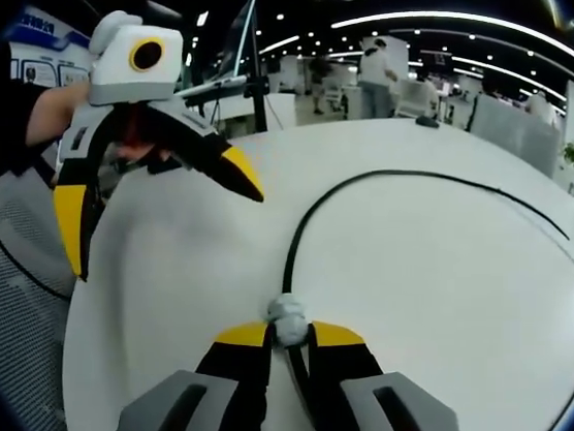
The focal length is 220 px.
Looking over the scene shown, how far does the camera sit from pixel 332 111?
4.444m

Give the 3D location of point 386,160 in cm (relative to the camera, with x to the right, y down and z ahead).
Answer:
(17.0, -9.3, 33.7)

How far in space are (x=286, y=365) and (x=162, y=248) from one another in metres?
0.159

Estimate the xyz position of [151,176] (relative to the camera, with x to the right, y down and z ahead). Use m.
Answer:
(-0.262, -0.076, 0.360)

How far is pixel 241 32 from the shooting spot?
381 mm

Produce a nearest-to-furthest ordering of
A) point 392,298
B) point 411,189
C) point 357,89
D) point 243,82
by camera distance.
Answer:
point 392,298 < point 411,189 < point 243,82 < point 357,89

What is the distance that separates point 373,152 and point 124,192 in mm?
464

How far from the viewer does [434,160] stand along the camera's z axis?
0.342 meters

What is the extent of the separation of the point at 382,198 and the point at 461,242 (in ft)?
0.350

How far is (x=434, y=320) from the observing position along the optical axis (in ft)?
0.362

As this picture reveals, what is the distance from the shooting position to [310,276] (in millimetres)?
156

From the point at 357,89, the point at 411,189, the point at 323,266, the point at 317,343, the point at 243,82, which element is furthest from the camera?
the point at 357,89

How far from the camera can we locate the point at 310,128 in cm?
54.6

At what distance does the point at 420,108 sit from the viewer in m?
2.221

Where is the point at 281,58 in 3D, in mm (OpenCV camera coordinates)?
(-114, -4009, 4544)

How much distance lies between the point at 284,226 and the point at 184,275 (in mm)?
101

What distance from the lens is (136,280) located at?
6.04 inches

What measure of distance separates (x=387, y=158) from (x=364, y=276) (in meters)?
0.270

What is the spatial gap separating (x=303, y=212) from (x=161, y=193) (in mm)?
218

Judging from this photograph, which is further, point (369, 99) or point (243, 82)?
point (369, 99)

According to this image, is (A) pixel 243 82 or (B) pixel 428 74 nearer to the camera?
(A) pixel 243 82

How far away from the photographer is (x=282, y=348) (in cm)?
11.1

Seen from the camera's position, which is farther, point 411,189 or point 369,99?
point 369,99
